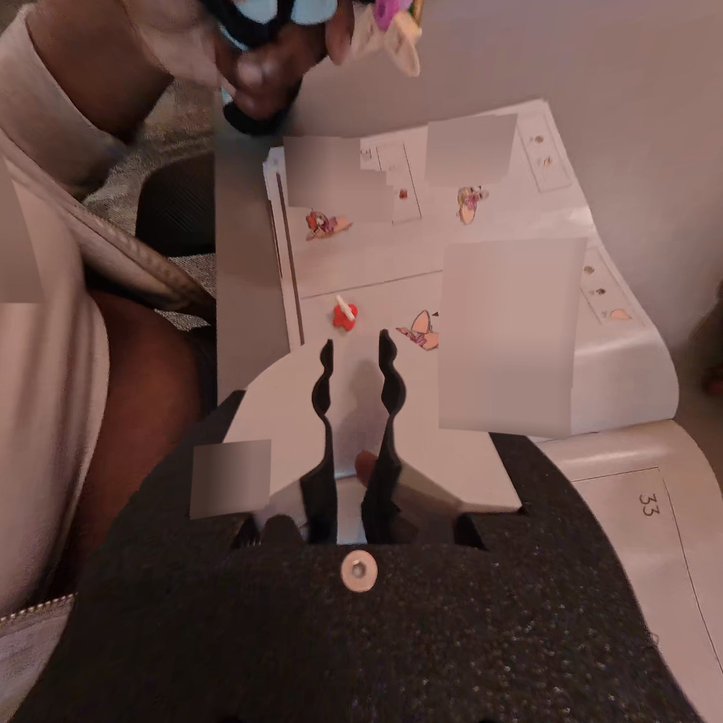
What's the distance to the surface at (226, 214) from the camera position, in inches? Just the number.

7.6

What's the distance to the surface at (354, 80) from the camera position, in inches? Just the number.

8.1

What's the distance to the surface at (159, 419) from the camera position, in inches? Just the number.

6.9

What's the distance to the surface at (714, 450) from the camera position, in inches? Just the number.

5.4

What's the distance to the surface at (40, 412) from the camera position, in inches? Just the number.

5.0

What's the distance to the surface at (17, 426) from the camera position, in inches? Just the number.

4.7

